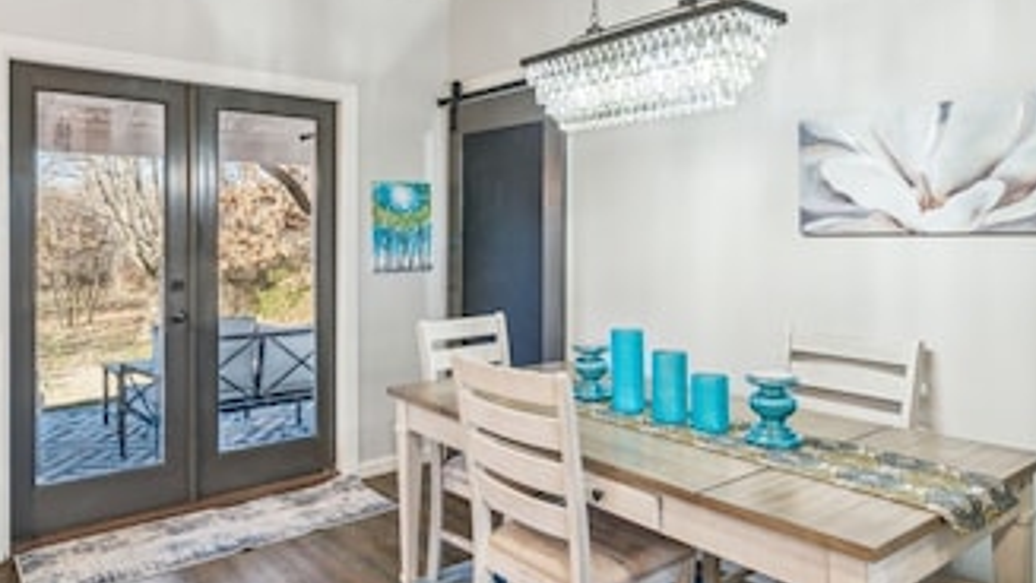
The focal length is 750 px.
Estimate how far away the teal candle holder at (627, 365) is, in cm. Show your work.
Edges: (627, 326), (628, 416)
Actual size ≈ 28.2 cm
Size in the image = √((628 - 627)² + (416 - 326)²) = 90 px
Depth = focal length · actual size / size in the image = 750 · 28.2 / 90 = 235.0 cm
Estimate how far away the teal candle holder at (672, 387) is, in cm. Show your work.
Edges: (669, 348), (668, 426)
Actual size ≈ 23.1 cm
Size in the image = √((669 - 668)² + (426 - 348)²) = 78 px
Depth = focal length · actual size / size in the image = 750 · 23.1 / 78 = 222.1 cm
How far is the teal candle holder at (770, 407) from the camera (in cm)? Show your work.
Edges: (773, 374), (773, 450)
Actual size ≈ 20.0 cm
Size in the image = 450 - 374 = 76 px
Depth = focal length · actual size / size in the image = 750 · 20.0 / 76 = 197.4 cm
